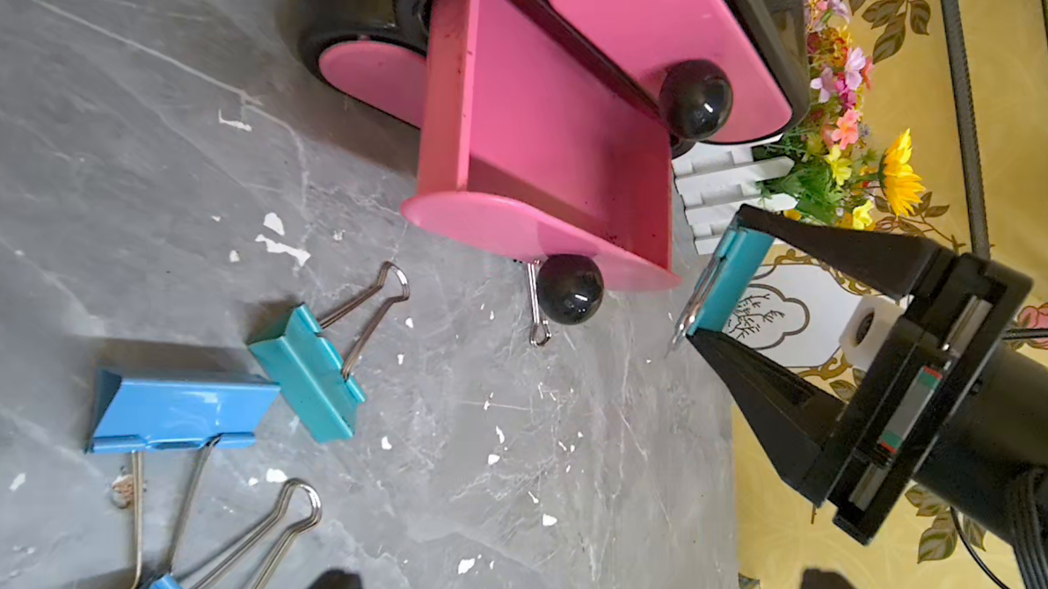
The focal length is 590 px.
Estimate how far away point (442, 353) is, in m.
0.318
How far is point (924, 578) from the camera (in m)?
0.649
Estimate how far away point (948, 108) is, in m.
0.696
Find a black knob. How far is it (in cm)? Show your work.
Location: (693, 90)
Edge pixels: (663, 115), (728, 82)
Span in pixels = √((728 - 663)² + (115 - 82)²) = 73 px
Actual span ≈ 2.8 cm
Distance = focal length × actual span / span in pixels = 590 × 2.8 / 73 = 22.6 cm
